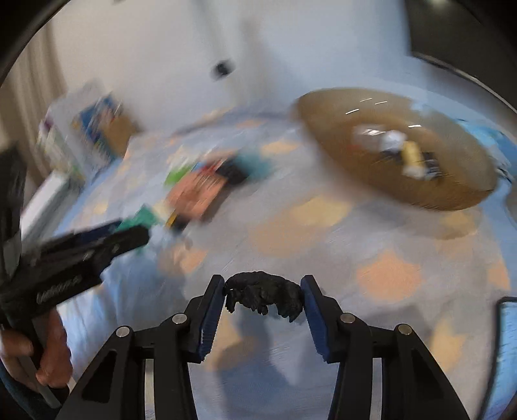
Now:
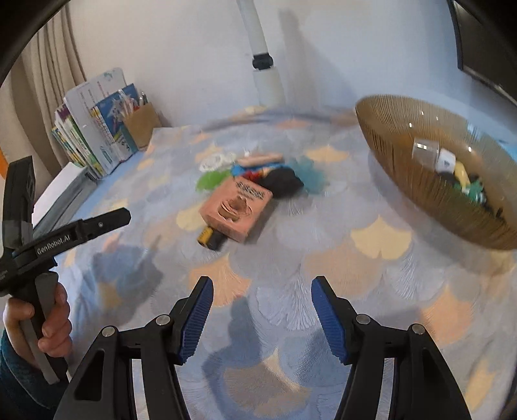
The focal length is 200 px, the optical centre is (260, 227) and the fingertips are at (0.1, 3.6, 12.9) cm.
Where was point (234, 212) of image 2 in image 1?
[192, 198]
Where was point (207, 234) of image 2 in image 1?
[172, 219]
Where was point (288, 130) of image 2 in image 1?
[245, 129]
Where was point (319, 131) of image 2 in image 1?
[273, 127]
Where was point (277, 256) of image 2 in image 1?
[228, 230]
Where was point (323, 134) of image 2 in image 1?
[277, 129]
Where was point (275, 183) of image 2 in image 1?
[230, 173]
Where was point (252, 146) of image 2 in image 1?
[213, 144]
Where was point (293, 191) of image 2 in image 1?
[245, 178]
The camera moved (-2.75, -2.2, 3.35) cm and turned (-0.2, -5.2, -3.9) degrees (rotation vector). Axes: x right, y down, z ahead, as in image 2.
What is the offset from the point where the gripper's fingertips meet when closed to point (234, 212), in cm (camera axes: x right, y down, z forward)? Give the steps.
In image 1: (192, 198)
Lens distortion: too large to triangulate
Depth by eye ≈ 17.2 cm
Right of the camera = (x - centre x) * depth / focal length = (234 - 260) * 17.2 / 200 = -2.2 cm
Down from the camera = (y - centre y) * depth / focal length = (212 - 227) * 17.2 / 200 = -1.3 cm
Offset = (right, down, depth) - fingertips = (-2.2, -1.3, 17.2) - (0.1, 3.6, 12.9) = (-2.3, -4.9, 4.3) cm
Would the fingertips close on that exact spot? no
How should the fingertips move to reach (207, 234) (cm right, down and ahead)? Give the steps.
In image 1: (172, 219)
Lens distortion: small
Corrected for the turn = (172, 219) rotated by (0.2, 5.2, 3.9) degrees = (194, 213)
Shift in y = 213 - 234 = -21 px
Pixels from centre = 213 - 227 = -14 px
Depth = (focal length * move down - pixels from centre * move ahead) / shift = (200 * (-2.2) - (-14) * 3.35) / (-21) = (-440 - (-46.9)) / (-21) = -393.1 / (-21) = 18.7 cm
Right of the camera ≈ -5.1 cm
Down from the camera ≈ 0.6 cm
Offset = (right, down, depth) - fingertips = (-5.1, 0.6, 18.7) - (0.1, 3.6, 12.9) = (-5.2, -3.0, 5.8) cm
Would the fingertips close on that exact spot? no
